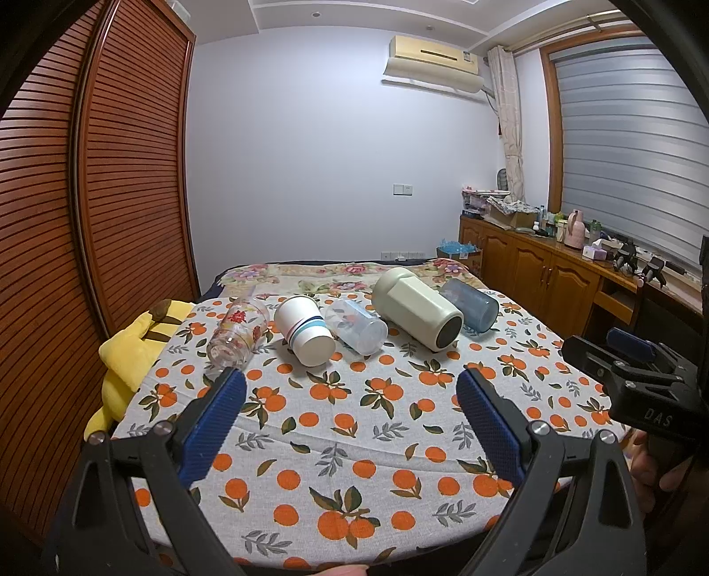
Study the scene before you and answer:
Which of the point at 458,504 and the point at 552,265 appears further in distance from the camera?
the point at 552,265

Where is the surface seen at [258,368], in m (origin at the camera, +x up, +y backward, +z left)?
(-0.098, -0.337, 0.125)

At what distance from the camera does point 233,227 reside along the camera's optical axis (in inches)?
84.83

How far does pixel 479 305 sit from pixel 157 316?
726 mm

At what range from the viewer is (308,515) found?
0.534 ft

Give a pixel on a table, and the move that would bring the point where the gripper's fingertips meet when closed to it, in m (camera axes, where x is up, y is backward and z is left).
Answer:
(346, 448), offset (-0.113, -0.101, 0.006)

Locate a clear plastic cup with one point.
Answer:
(357, 326)

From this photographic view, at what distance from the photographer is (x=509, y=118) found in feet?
5.583

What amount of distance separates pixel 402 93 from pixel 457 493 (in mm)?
2596

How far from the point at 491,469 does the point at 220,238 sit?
2455 mm

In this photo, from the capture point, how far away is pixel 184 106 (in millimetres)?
913

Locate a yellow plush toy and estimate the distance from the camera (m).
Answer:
[133,350], 0.435 m

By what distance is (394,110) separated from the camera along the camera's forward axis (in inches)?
76.45

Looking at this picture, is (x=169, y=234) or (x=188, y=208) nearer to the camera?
(x=169, y=234)

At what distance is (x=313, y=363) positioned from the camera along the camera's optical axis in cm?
34.2

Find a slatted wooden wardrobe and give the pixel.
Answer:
(89, 222)

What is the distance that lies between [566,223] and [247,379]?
6.237ft

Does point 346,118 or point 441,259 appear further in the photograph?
point 346,118

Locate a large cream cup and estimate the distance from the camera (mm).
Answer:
[417,308], 378 mm

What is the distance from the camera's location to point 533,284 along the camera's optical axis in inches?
58.58

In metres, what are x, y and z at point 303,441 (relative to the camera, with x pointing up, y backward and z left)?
(-0.144, -0.235, 0.048)

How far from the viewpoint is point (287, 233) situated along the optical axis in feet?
7.400

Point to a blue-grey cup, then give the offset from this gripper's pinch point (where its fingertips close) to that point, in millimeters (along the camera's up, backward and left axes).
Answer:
(470,305), offset (17, -292, -196)
